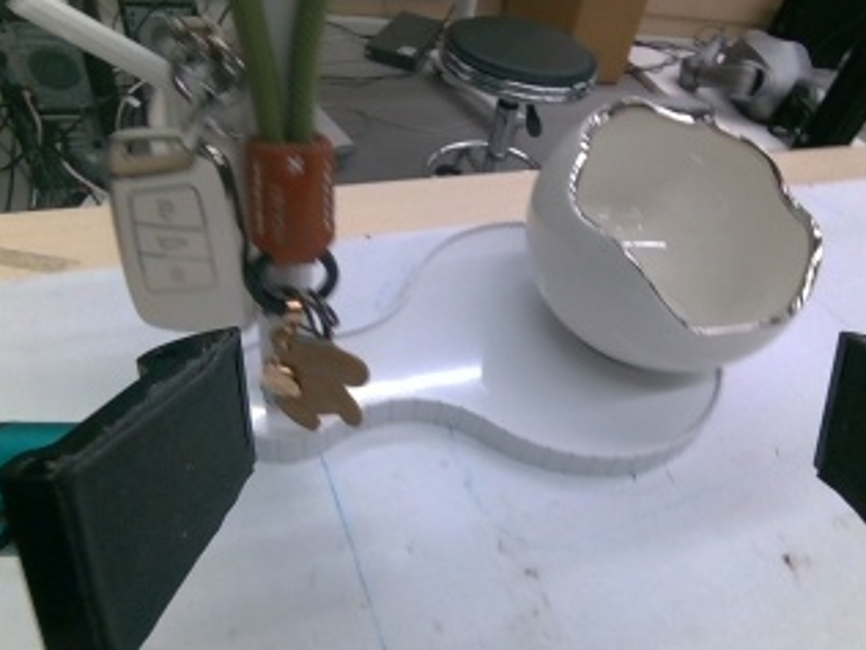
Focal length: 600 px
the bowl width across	12.4 cm
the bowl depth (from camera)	32.2 cm
